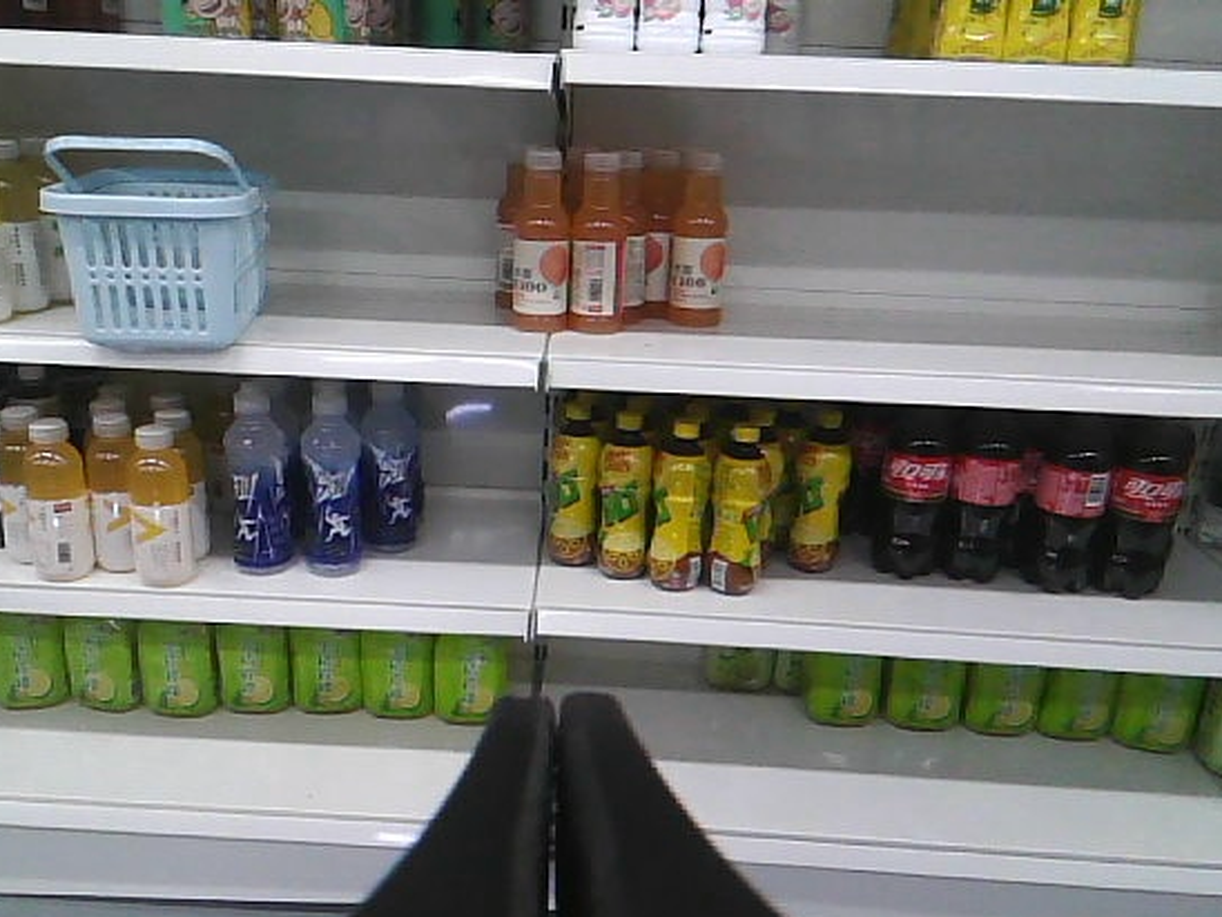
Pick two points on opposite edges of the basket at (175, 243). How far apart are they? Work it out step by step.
Physical size ≈ 20.6 cm
Edge pixels: (63, 243), (264, 243)
Size in the image = 264 - 63 = 201 px
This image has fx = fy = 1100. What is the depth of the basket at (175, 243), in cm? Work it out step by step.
Distance from the camera = focal length * physical size / size in the image = 1100 * 20.6 / 201 = 112.7 cm
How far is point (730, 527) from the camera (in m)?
1.281
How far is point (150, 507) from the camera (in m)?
1.244
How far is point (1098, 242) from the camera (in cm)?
141.5
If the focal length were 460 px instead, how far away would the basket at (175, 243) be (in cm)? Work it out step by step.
Distance from the camera = focal length * physical size / size in the image = 460 * 20.6 / 201 = 47.1 cm
